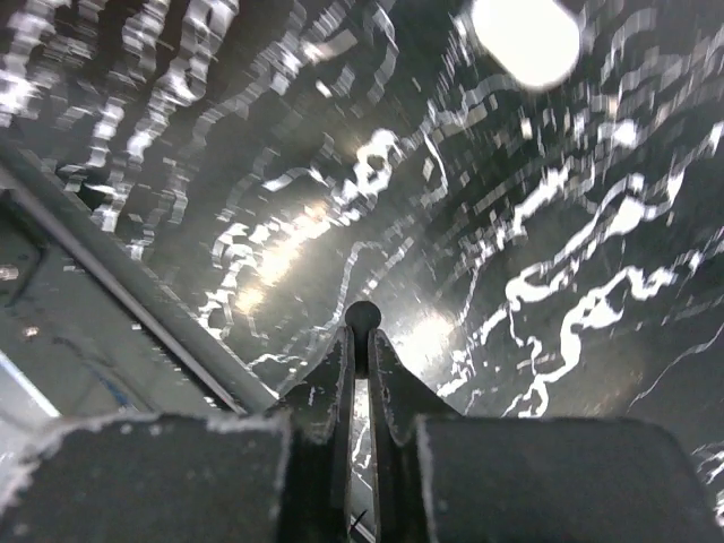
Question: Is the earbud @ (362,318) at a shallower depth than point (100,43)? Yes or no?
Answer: Yes.

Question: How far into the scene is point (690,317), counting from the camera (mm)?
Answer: Roughly 261 millimetres.

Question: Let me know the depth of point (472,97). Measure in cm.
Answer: Roughly 27.8 centimetres.

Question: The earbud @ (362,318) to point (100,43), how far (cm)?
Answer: Roughly 34.4 centimetres.

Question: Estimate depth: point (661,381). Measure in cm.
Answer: Roughly 26.9 centimetres.

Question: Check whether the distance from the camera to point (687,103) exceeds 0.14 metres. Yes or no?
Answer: Yes.

